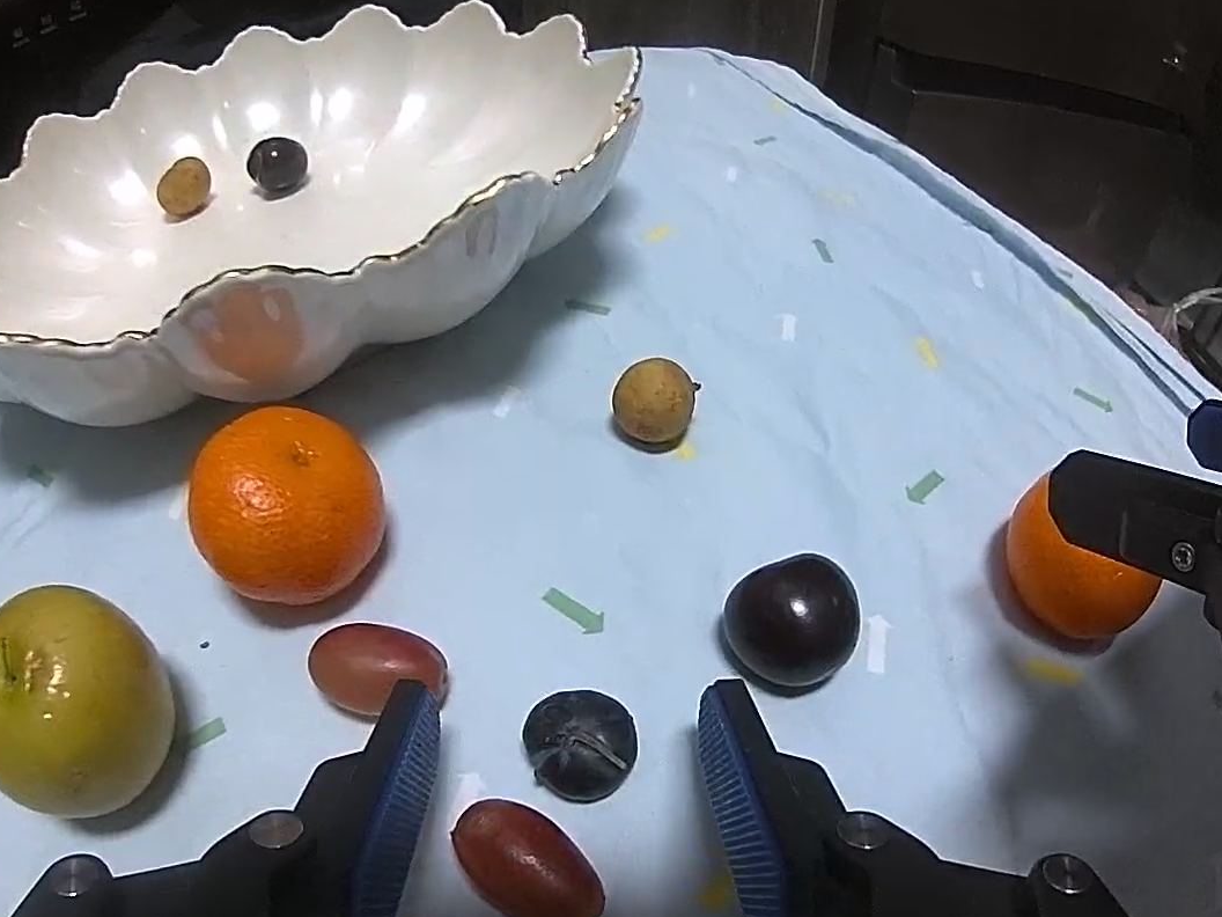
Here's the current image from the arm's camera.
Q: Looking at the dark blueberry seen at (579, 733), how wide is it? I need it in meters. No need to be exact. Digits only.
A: 0.02
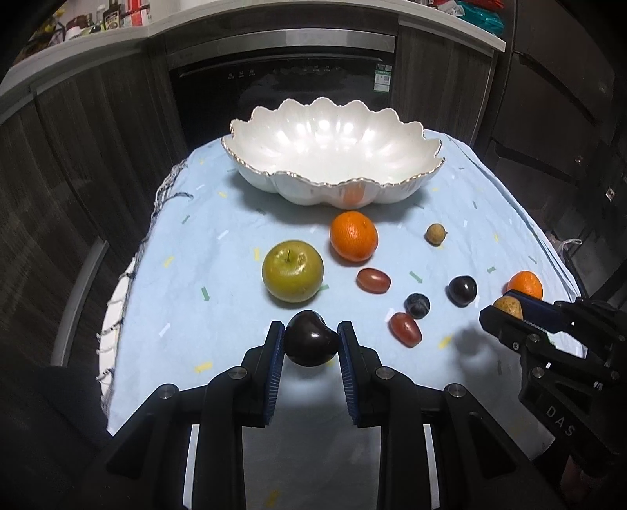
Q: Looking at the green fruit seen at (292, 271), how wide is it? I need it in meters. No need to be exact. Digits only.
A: 0.05
